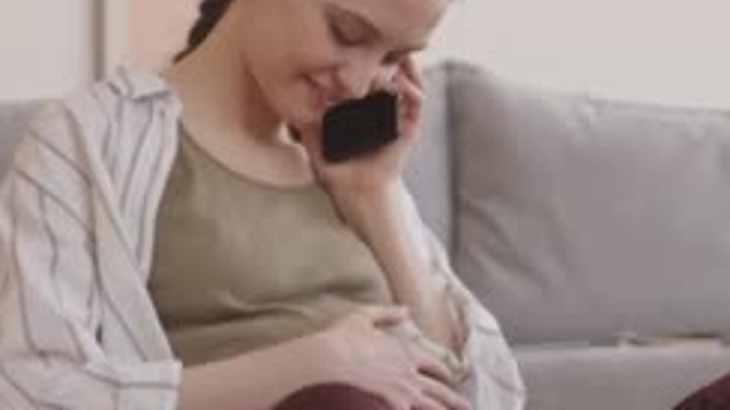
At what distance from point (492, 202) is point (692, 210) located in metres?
0.31

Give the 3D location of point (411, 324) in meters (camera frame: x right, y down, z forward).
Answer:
(0.03, 0.08, 1.57)

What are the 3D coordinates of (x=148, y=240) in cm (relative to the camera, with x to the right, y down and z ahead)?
(-14, 2, 154)

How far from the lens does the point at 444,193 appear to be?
3.60 metres

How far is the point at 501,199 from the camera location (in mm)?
3548

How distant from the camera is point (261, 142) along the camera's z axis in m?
1.64

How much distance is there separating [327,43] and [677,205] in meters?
2.04

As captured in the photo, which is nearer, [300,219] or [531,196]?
[300,219]

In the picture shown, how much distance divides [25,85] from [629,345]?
2561mm

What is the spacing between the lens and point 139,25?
5391 mm

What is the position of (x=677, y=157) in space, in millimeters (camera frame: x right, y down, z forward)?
(480, -74, 3525)

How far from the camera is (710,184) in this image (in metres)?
3.50

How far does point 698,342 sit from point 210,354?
1.70 meters

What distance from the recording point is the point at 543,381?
9.47 feet

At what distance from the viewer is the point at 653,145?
11.6ft

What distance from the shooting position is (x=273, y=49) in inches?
60.9

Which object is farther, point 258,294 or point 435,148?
point 435,148

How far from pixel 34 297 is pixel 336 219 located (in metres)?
0.26

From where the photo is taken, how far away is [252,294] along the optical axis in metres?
1.58

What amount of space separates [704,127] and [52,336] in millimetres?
2237
